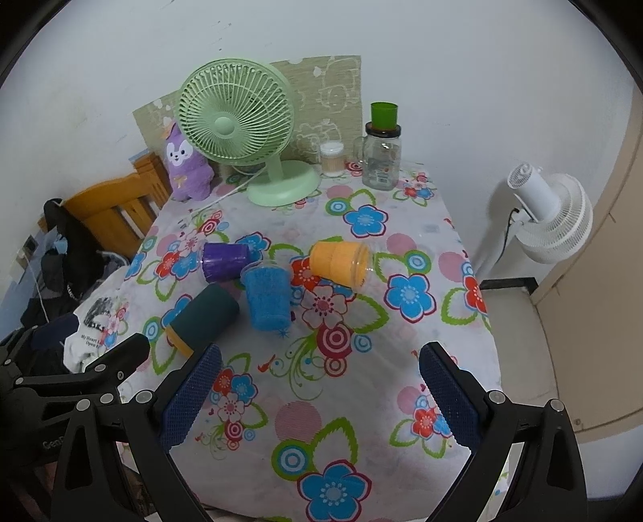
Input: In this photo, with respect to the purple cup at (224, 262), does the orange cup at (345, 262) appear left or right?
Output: right
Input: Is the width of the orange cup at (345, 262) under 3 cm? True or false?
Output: false
